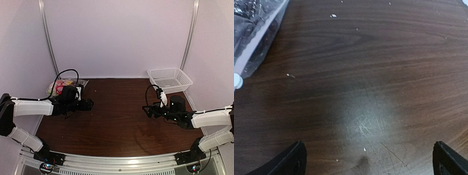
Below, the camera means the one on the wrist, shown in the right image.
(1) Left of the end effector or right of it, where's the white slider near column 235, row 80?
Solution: Left for the white slider near column 235, row 80.
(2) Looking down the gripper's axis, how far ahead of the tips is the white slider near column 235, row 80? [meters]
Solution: Around 0.047m forward.
